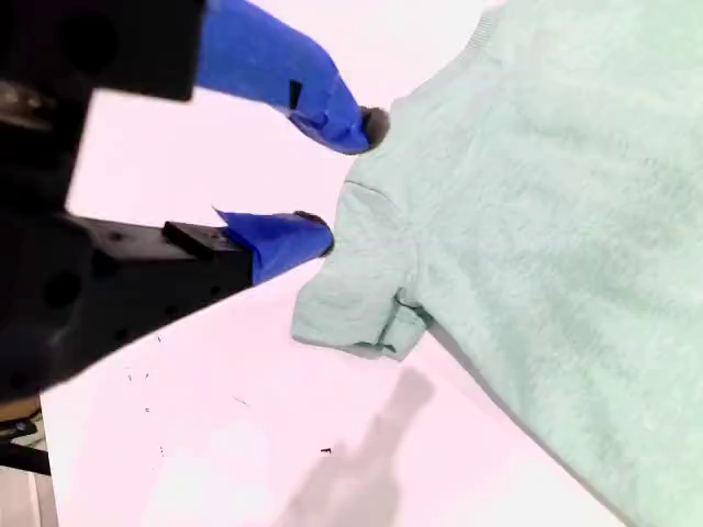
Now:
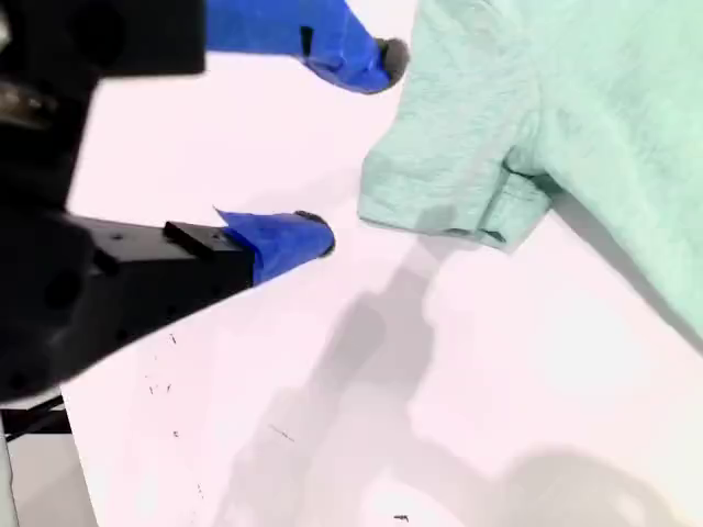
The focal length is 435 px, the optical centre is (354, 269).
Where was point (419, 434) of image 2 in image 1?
[352, 400]
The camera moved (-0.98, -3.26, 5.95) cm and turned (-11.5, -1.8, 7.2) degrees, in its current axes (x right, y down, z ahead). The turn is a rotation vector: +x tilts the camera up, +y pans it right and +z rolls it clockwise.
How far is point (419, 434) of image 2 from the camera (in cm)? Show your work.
Match in image 1: (352, 400)
Lens distortion: small
Without the rotation = (352, 400) rotated by (11.5, 1.8, -7.2) degrees = (376, 308)
Parallax in y = 308 - 434 = -126 px
Pixels from centre = 308 - 269 = 39 px
Depth = (focal length · move down - pixels from centre · move ahead) / parallax = (435 · (-3.26) - 39 · 5.95) / (-126) = (-1418.1 - 232.05) / (-126) = -1650.15 / (-126) = 13.1 cm
